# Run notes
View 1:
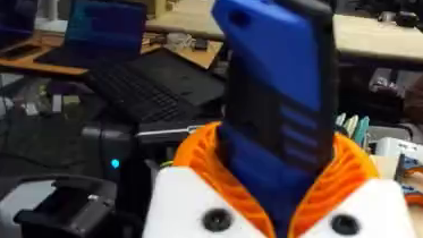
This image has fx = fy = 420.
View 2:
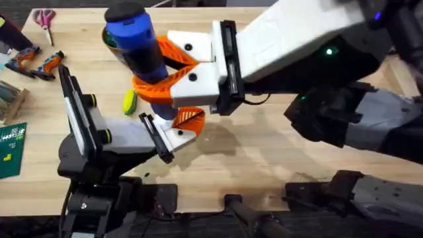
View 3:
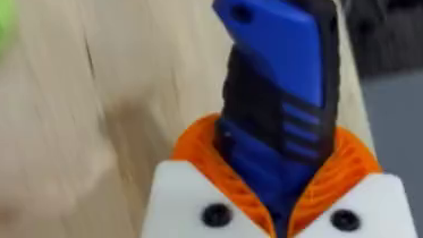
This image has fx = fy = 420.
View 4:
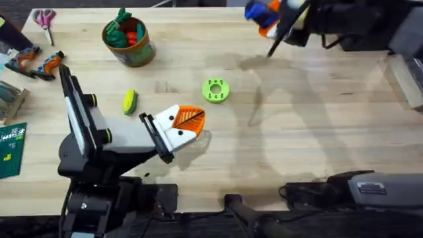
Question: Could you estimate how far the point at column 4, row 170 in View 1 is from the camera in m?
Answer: ~2.50 meters

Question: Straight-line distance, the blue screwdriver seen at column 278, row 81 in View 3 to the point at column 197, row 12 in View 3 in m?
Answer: ~0.27 meters

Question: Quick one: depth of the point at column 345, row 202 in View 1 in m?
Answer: ~0.15 meters

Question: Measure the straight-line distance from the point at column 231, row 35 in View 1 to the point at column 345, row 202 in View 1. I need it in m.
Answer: ~0.08 meters

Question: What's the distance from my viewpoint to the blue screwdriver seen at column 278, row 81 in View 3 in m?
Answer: ~0.16 meters

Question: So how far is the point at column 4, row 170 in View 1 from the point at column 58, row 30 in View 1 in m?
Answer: ~0.94 meters

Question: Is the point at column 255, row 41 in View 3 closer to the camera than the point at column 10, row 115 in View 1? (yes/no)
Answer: Yes

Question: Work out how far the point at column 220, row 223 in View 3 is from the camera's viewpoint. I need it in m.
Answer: ~0.14 meters

